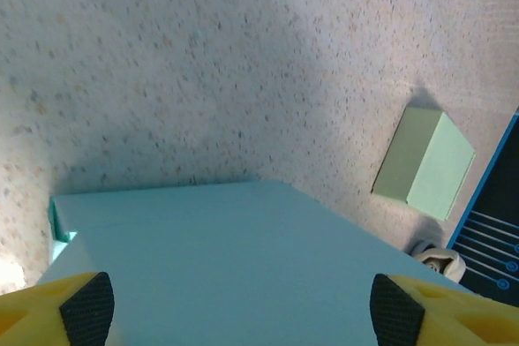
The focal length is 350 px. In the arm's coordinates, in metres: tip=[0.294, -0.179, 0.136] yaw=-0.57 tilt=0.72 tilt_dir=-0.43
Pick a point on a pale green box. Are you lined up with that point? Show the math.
Pale green box: at (429, 156)
Going straight down, the gripper lands at: (88, 163)
Offset right in the image ≈ 0.328 m
Offset up in the image ≈ -0.061 m, ignoring height (the point only appears above the landing spot because of the viewpoint)
Image right, in the arm's axes = (cos(yaw), sin(yaw)) = (cos(-0.57), sin(-0.57)) = (0.842, -0.540)
Image up, in the arm's axes = (-sin(yaw), cos(yaw)) = (0.540, 0.842)
Move = offset right × image right + offset up × image up = 0.328 × (0.842, -0.540) + (-0.061) × (0.540, 0.842) = (0.243, -0.228) m
Target = tip + move = (0.294, -0.179) + (0.243, -0.228) = (0.537, -0.407) m
Length of the move = √(0.243² + (-0.228)²) = 0.333 m
Lined up (within 0.02 m)? 0.333 ≥ 0.02, so no
